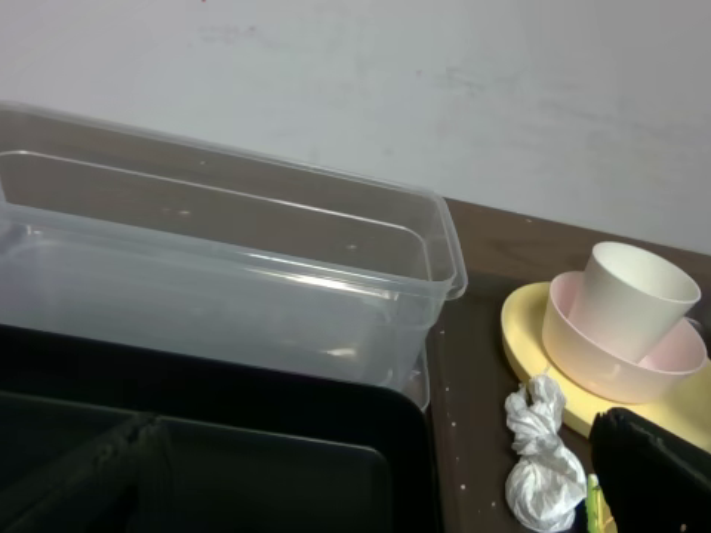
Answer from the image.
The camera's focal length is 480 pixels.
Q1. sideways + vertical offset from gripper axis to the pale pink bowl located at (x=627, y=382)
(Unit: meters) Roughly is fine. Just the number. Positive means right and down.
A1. (0.17, 0.15)

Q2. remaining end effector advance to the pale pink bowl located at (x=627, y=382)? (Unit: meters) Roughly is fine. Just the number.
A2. 0.20

